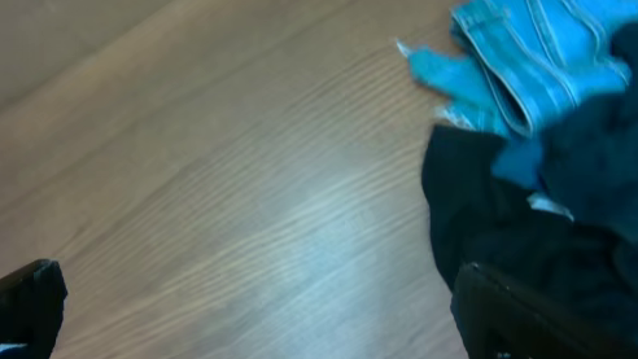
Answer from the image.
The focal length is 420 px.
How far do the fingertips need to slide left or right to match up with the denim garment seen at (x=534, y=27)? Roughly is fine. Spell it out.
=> right two hundred seventy-one millimetres
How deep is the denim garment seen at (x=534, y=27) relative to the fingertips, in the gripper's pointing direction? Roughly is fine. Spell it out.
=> three hundred forty-eight millimetres
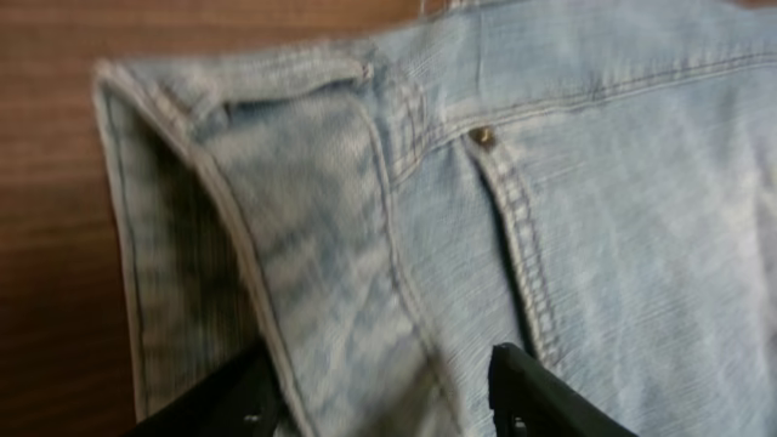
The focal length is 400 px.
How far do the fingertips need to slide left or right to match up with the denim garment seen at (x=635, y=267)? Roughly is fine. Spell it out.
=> right one hundred fourteen millimetres
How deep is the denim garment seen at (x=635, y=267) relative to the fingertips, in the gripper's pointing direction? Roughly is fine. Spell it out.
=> eighty-two millimetres
